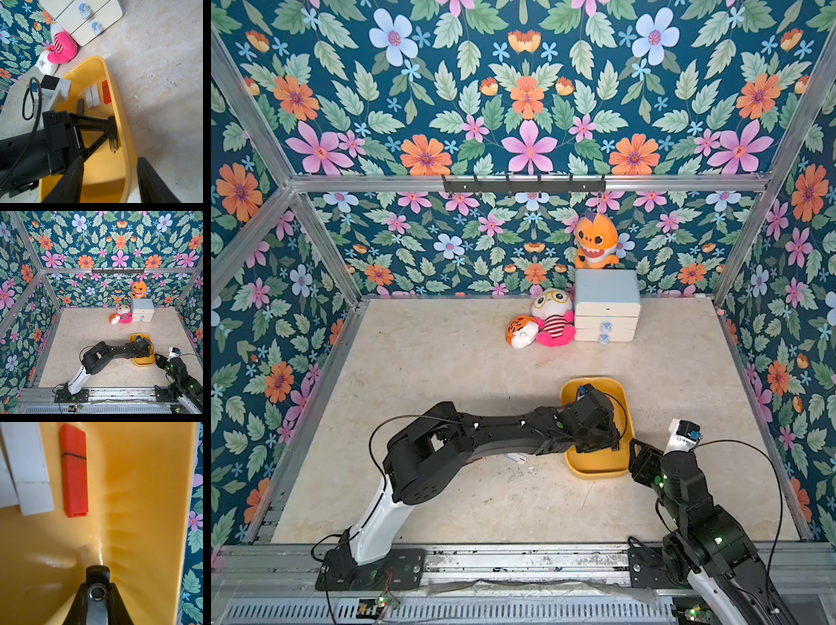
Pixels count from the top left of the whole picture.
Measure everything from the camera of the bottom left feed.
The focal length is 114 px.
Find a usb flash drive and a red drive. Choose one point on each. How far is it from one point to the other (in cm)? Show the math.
Usb flash drive: at (75, 483), depth ≈ 8.1 cm
Red drive: at (74, 473), depth ≈ 8.0 cm
Difference in the image plane ≈ 0.6 cm
Depth difference = 8.1 - 8.0 = 0.1 cm
Distance = sqrt(difference in the image plane^2 + depth difference^2) = sqrt(0.6^2 + 0.1^2) = 0.6 cm
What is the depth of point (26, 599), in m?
0.07
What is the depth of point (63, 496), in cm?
8.1
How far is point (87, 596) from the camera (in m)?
0.08
